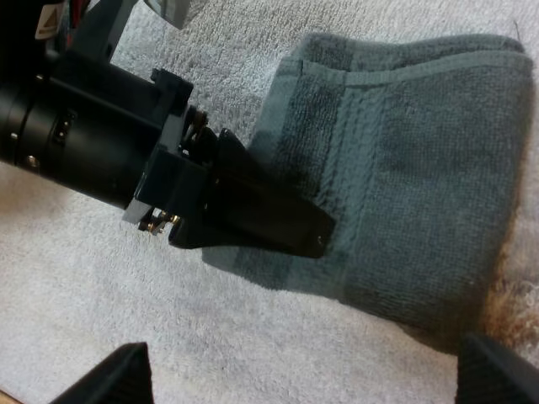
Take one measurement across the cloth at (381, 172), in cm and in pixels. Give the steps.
True size ≈ 15.4 cm
Endpoints: (337, 298), (428, 40)
Apparent size = √((428 − 337)² + (298 − 40)²) = 274 px
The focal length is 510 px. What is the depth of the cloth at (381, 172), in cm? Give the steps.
Depth = focal length × true size / apparent size = 510 × 15.4 / 274 = 28.7 cm
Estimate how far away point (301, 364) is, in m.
0.303
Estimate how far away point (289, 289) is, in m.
0.309
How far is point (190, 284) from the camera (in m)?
0.337
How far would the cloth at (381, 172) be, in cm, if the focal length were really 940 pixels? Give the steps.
Depth = focal length × true size / apparent size = 940 × 15.4 / 274 = 52.8 cm
